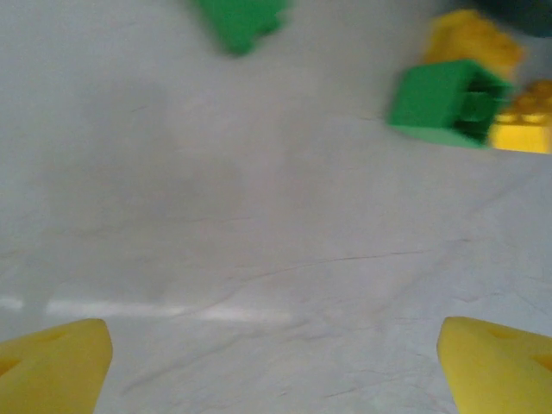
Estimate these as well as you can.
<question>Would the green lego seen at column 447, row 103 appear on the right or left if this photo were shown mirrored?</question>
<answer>Left</answer>
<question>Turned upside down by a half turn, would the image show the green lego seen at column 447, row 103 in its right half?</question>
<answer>No</answer>
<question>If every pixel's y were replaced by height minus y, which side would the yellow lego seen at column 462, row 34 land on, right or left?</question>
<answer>Right</answer>
